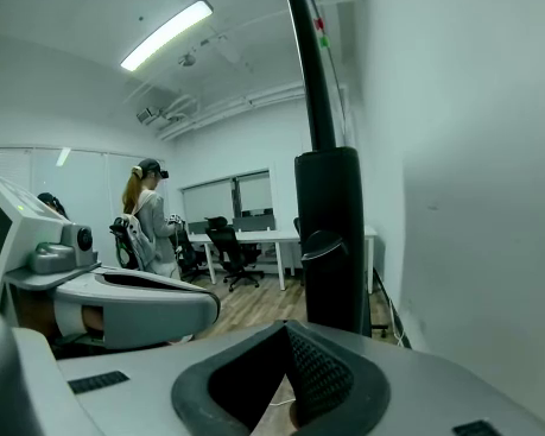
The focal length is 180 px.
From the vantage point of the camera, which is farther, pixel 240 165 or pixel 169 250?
pixel 240 165

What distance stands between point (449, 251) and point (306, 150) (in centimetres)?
243.6

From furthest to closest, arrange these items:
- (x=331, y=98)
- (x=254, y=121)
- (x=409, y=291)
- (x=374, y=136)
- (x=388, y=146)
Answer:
(x=254, y=121) → (x=331, y=98) → (x=374, y=136) → (x=388, y=146) → (x=409, y=291)

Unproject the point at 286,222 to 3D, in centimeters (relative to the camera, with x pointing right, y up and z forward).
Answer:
(23.1, -7.6, 289.4)

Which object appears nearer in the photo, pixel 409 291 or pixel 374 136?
pixel 409 291

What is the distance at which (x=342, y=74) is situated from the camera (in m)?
2.45

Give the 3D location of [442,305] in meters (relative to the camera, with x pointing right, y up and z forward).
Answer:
(0.858, -0.435, 0.622)

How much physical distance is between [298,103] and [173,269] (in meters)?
2.94

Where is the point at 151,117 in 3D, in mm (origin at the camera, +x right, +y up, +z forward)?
(-2391, 2006, 2975)

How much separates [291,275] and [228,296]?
1042 mm

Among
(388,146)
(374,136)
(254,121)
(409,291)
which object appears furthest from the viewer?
(254,121)

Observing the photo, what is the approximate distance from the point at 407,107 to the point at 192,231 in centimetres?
385.1

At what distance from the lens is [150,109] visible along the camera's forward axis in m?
2.87

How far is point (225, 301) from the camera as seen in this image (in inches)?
89.20

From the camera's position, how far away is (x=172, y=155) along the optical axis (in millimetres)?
3705

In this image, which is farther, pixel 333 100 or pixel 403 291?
pixel 333 100

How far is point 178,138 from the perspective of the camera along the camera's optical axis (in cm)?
368.0

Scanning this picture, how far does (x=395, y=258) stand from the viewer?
1.46m

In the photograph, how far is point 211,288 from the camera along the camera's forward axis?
2.70 m

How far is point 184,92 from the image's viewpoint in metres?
2.98

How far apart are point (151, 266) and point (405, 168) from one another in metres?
2.09

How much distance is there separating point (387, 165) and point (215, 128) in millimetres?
3091

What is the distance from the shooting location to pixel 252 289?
2520 millimetres
